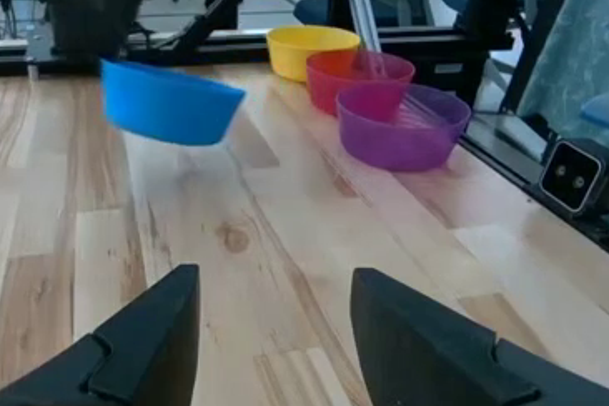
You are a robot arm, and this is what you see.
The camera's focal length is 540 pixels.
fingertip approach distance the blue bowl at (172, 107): 12 in
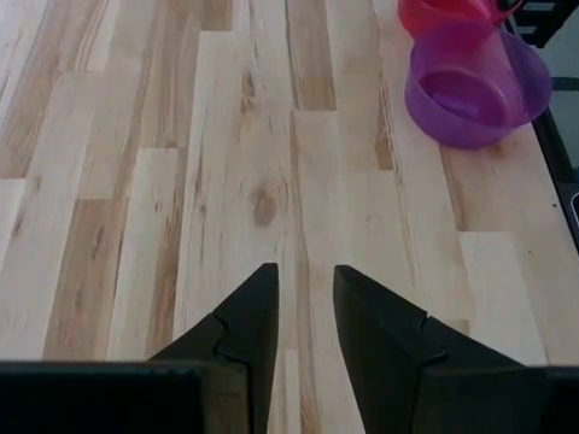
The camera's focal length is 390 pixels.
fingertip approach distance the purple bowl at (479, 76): 12 in
